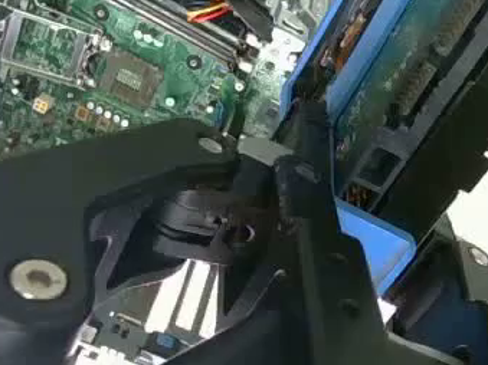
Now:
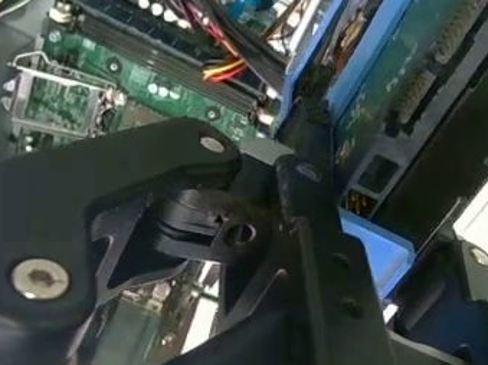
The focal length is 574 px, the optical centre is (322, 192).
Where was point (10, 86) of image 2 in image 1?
[0, 26]
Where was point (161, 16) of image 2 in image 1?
out of view
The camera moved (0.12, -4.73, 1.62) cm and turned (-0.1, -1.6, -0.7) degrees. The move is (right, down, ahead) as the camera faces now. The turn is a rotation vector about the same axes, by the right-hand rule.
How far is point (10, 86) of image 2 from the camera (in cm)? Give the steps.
In image 1: (0, 26)
Lens distortion: small
Corrected for the turn = (0, 26) rotated by (0.1, 1.6, 0.7) degrees = (23, 24)
Disparity in y = 24 − 86 = -62 px
Pixels from centre = 24 − 192 = -168 px
Depth = (focal length × move down − pixels from centre × move ahead) / disparity = (574 × (-4.73) − (-168) × 1.62) / (-62) = (-2715.02 − (-272.16)) / (-62) = -2442.86 / (-62) = 39.4 cm
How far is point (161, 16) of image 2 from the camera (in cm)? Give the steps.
In image 1: out of view, so can't triangulate
Estimated depth ≈ 38.0 cm
